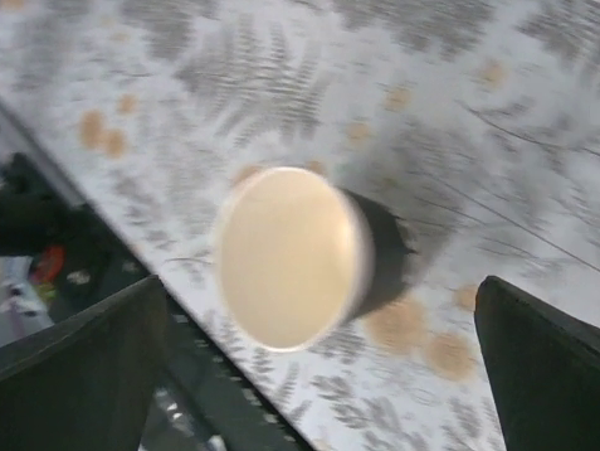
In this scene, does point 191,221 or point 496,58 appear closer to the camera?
point 496,58

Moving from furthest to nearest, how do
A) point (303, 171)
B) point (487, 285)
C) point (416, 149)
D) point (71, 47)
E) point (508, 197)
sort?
1. point (71, 47)
2. point (416, 149)
3. point (508, 197)
4. point (303, 171)
5. point (487, 285)

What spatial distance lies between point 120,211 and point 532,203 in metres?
0.360

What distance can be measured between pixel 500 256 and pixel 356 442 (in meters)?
0.156

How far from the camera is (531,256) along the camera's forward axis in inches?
11.82

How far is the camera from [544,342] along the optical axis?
0.100m

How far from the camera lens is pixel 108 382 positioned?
110 millimetres

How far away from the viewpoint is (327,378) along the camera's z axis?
0.373 metres

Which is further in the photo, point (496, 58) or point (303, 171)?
point (496, 58)

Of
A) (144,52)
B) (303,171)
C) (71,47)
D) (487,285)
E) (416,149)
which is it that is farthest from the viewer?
(71,47)

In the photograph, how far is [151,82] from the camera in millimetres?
488

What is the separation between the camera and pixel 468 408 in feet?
1.043

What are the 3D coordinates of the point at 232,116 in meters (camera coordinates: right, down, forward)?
(-0.053, -0.086, 0.433)

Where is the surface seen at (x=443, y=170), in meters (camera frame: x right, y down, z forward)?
(0.089, -0.034, 0.332)

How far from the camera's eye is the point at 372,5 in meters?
0.364

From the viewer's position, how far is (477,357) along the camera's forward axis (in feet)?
1.036

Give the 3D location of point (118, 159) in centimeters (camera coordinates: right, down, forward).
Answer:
(-16.7, -6.1, 51.0)

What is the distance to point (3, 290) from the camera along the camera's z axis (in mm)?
612

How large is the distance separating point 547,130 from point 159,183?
12.49 inches

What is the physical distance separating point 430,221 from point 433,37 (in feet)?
0.381

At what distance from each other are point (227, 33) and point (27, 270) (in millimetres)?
339

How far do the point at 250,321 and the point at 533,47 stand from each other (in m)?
0.220

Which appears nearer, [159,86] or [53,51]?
[159,86]
